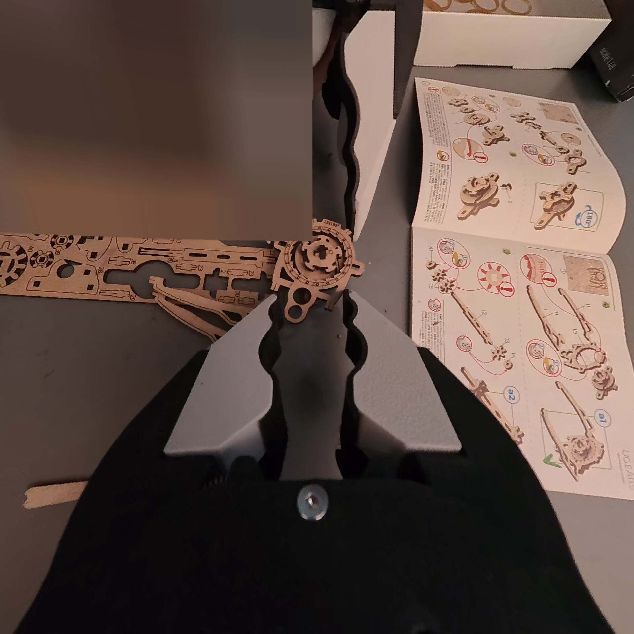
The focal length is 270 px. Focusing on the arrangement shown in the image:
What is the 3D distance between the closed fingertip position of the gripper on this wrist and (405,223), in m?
0.088

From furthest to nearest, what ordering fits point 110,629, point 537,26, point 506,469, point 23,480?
point 537,26 > point 23,480 > point 506,469 > point 110,629

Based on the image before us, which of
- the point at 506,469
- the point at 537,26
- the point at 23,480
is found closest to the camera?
the point at 506,469

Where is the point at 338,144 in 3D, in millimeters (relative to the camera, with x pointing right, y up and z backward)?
(15, 120, -185)

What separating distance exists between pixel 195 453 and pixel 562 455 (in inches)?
7.62

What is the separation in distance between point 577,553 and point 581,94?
1.137 feet

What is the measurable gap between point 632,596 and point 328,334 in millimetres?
201

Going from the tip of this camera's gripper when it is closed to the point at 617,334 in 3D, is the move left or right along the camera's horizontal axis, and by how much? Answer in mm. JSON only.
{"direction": "right", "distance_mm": 196}

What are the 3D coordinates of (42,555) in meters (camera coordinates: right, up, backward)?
(-0.125, -0.109, -0.121)

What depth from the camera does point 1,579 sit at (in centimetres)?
11.8

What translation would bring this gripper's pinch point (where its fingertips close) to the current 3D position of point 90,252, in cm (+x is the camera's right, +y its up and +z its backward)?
(-13.5, 2.6, -0.7)

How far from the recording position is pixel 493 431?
0.219 feet

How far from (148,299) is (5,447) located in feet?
0.317

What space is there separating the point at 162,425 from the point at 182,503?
0.024 metres

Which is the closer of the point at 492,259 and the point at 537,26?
the point at 492,259

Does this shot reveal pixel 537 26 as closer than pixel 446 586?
No

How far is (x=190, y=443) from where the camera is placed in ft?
0.211

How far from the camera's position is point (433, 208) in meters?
0.180

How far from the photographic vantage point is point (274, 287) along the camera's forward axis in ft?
0.479

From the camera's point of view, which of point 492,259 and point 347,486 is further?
point 492,259

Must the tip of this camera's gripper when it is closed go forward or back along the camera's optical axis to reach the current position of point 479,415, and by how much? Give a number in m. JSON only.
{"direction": "back", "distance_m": 0.083}

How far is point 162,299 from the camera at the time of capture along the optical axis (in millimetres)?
154

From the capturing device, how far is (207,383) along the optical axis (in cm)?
8.0

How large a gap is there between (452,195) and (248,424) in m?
0.190

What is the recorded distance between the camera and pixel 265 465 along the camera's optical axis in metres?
0.138

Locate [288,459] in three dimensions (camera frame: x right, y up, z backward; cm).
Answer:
(-1.5, -7.5, -14.0)

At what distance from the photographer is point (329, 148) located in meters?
0.198
